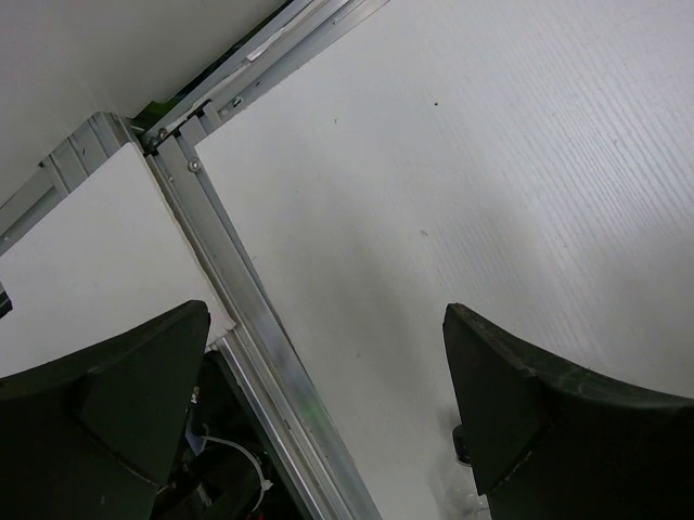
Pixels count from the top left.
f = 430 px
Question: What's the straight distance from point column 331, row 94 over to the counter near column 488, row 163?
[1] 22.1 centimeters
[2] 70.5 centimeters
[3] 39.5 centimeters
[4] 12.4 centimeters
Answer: 4

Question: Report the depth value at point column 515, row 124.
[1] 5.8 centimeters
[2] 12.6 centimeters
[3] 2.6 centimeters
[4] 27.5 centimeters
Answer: 4

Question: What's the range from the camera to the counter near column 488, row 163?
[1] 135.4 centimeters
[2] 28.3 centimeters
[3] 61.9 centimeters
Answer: 2

